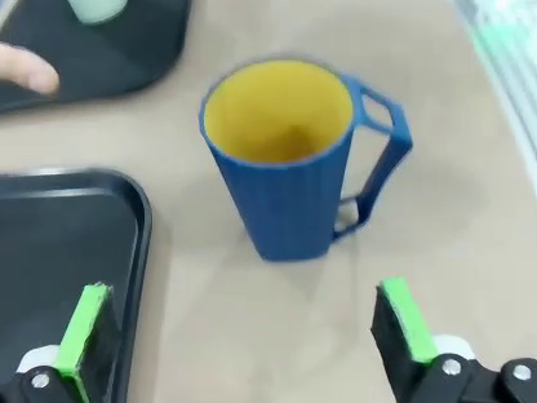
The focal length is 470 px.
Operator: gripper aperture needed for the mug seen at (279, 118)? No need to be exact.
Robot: Around 10 cm across.
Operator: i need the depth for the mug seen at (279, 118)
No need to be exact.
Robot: The mug seen at (279, 118) sits about 28 cm away.
